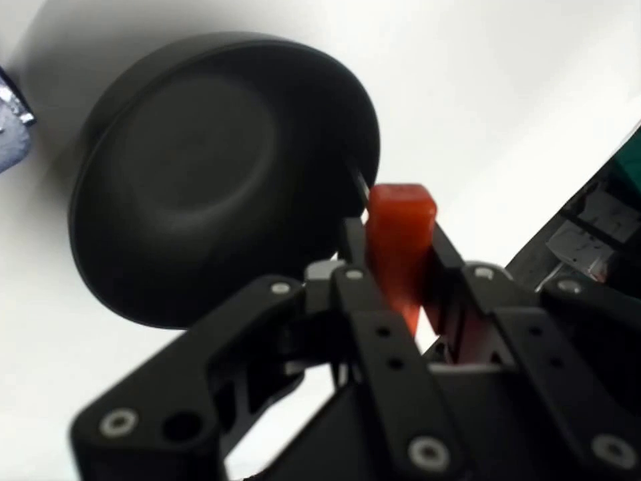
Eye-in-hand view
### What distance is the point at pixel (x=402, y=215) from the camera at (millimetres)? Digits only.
146

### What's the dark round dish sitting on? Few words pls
a white surface

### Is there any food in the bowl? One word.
No

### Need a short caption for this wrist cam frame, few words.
Gripper holding orange object near black bowl

